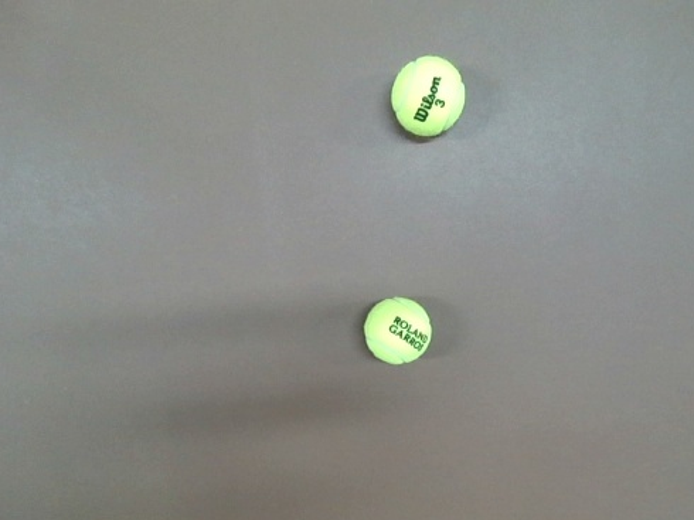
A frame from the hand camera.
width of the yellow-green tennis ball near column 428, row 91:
6 centimetres.
